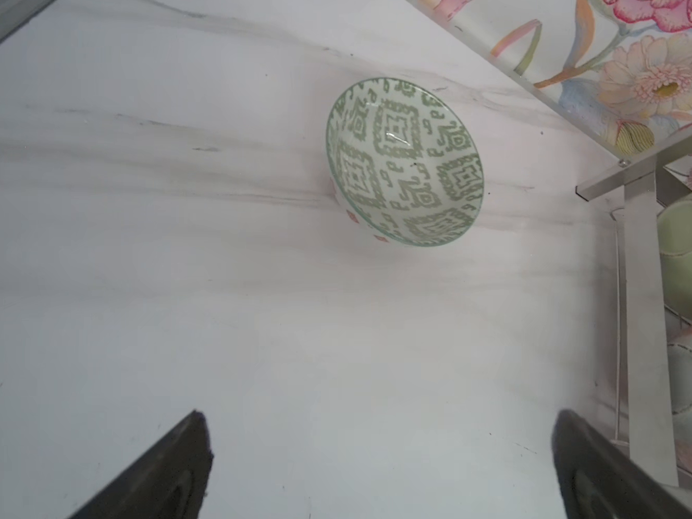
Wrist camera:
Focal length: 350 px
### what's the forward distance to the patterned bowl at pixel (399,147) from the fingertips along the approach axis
~0.224 meters

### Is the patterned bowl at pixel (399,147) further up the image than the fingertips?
yes

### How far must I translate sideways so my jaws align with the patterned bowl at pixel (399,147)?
right: 0.017 meters

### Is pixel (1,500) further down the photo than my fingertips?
yes

